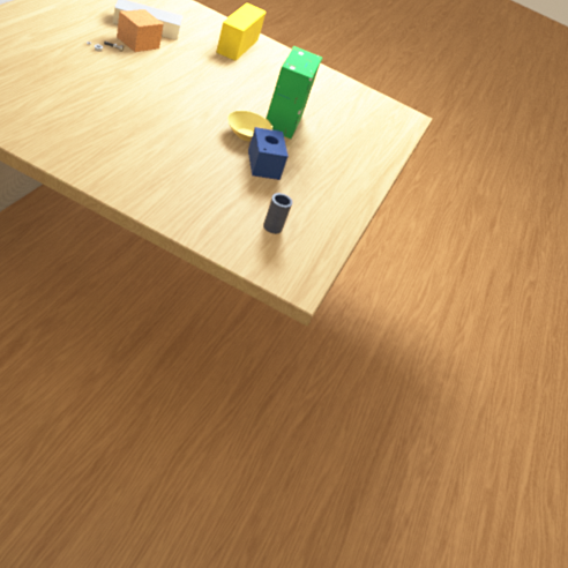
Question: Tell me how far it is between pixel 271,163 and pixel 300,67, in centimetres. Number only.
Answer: 23

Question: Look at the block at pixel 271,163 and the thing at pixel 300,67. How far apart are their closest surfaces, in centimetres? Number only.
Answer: 8

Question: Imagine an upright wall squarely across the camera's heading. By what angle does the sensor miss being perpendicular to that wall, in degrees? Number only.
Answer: 47

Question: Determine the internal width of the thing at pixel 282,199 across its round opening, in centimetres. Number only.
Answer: 3

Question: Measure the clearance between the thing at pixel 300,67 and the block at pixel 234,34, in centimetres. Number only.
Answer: 19

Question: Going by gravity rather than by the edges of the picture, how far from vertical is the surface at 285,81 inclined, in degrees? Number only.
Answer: 0

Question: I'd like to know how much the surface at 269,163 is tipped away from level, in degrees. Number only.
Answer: 90

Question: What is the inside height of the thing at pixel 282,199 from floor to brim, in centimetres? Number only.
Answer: 6

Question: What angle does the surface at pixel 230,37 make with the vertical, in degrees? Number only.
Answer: 0

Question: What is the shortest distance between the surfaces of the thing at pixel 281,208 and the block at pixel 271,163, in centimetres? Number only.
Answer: 13

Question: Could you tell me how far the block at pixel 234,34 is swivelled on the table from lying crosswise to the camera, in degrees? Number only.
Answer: 71

